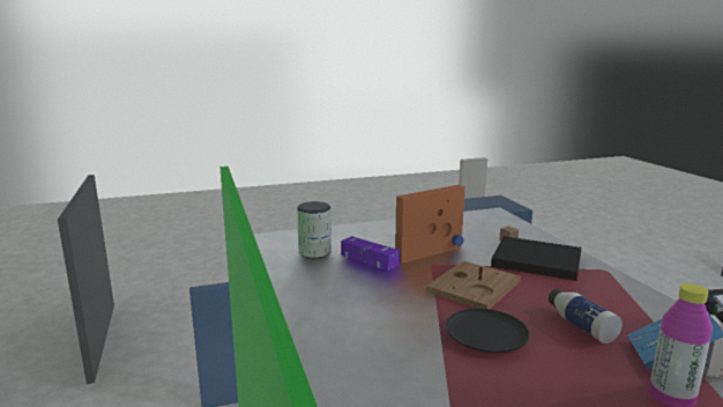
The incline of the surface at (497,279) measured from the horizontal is 0 deg.
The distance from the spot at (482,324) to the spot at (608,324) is 19.0 centimeters.
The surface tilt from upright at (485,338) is 90 deg.
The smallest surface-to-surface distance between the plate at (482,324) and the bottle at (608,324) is 7.2 centimeters.
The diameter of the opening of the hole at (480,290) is 4.8 centimeters.
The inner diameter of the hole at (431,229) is 2.7 centimeters.
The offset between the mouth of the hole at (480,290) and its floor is 0.6 centimeters.
